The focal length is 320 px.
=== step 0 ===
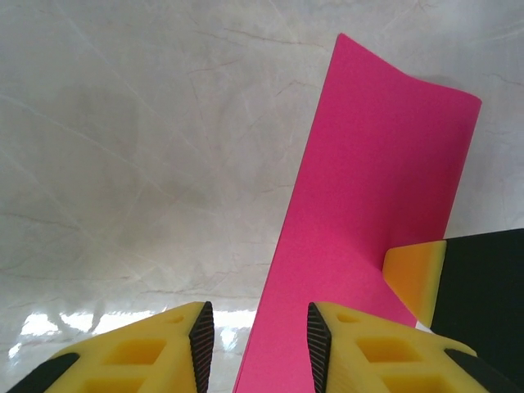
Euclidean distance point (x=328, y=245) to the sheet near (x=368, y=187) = 3.4 centimetres
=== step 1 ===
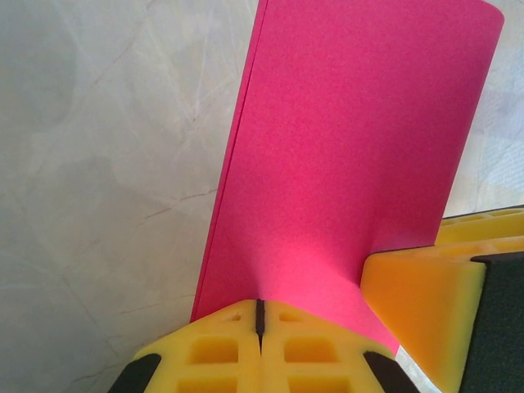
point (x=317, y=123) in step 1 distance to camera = 8.5 centimetres
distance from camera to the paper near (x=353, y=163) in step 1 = 9.6 centimetres
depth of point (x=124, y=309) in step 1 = 6.7 centimetres
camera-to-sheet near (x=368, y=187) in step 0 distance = 15.6 centimetres
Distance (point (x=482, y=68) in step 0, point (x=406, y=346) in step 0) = 18.2 centimetres
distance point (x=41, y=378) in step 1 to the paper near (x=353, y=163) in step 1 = 9.0 centimetres
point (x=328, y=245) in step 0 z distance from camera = 15.1 centimetres
